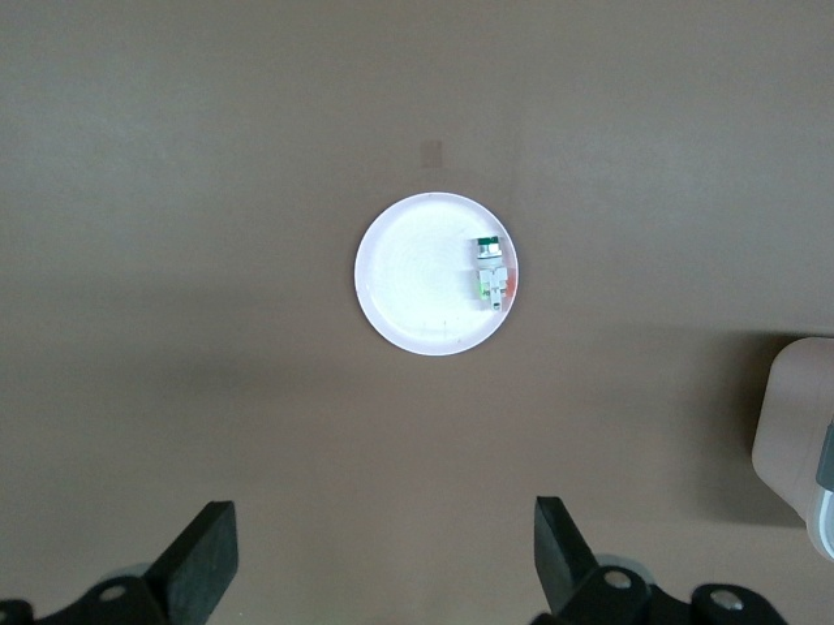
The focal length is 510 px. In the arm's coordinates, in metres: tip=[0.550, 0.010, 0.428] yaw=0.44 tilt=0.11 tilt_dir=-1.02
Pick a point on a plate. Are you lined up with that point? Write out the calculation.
Plate: pixel (415, 272)
Where the gripper would land: (407, 297)
Gap right in the picture ~ 0.009 m
Gap up in the picture ~ 0.029 m
Picture right, in the arm's axes = (cos(yaw), sin(yaw)) = (cos(0.44), sin(0.44)) = (0.905, 0.426)
Picture up, in the arm's axes = (-sin(yaw), cos(yaw)) = (-0.426, 0.905)
Move = gap right * picture right + gap up * picture up = 0.009 * (0.905, 0.426) + 0.029 * (-0.426, 0.905) = (-0.004, 0.030) m
Goal = tip + move = (0.550, 0.010) + (-0.004, 0.030) = (0.546, 0.040) m
Length of the move = sqrt((-0.004)**2 + 0.030**2) = 0.030 m
Lined up (within 0.02 m)? 0.030 >= 0.02, so no
